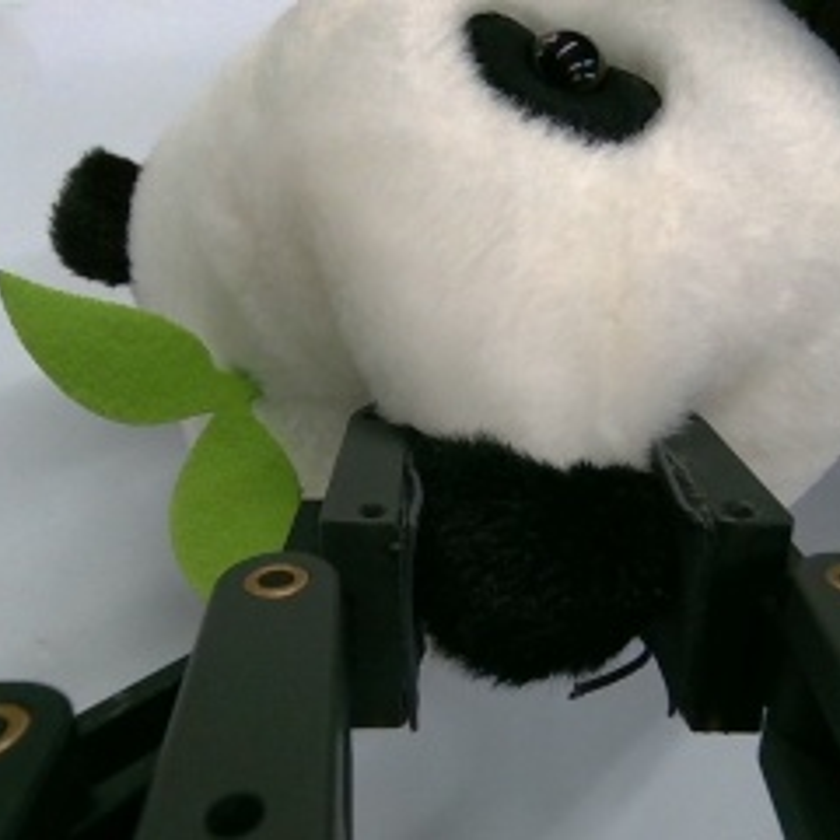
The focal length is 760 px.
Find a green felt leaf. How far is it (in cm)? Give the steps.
Location: (236, 498)
Endpoints: (173, 530), (285, 458)
Apparent size = √((285 - 173)² + (530 - 458)²) = 133 px
True size ≈ 2.0 cm
Distance = focal length · true size / apparent size = 760 · 2.0 / 133 = 11.4 cm
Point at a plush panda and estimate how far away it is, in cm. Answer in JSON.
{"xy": [554, 222], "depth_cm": 10.4}
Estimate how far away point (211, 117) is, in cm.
10.3
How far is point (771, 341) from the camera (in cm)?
10.7
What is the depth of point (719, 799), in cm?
15.8
